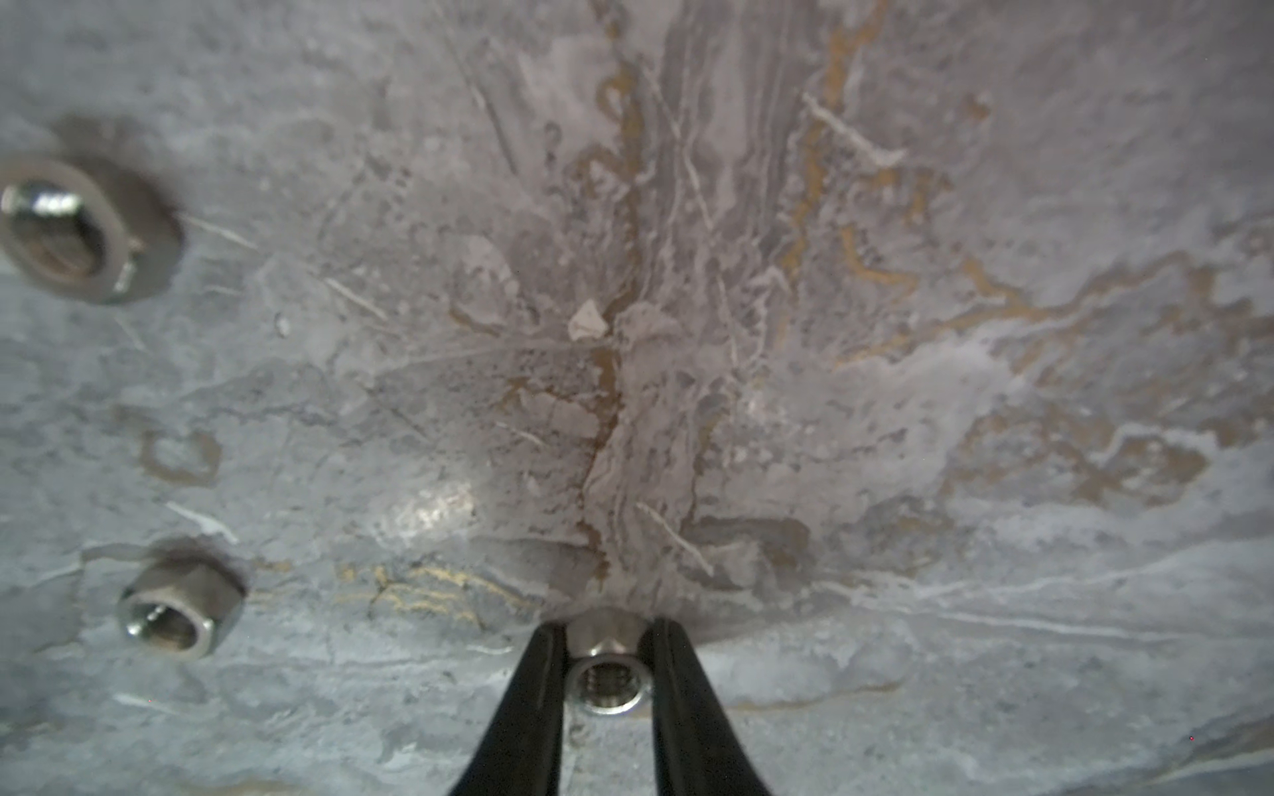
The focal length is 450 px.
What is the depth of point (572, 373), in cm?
7.5
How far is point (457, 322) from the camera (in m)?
0.071
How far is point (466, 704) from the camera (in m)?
0.103
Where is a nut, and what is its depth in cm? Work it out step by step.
Pixel: (179, 606)
Edges: (160, 651), (197, 562)
Apparent size = √((197 - 160)² + (651 - 562)²) = 96 px
Actual size ≈ 1.7 cm
Distance from the camera = focal length · actual size / apparent size = 450 · 1.7 / 96 = 8.0 cm
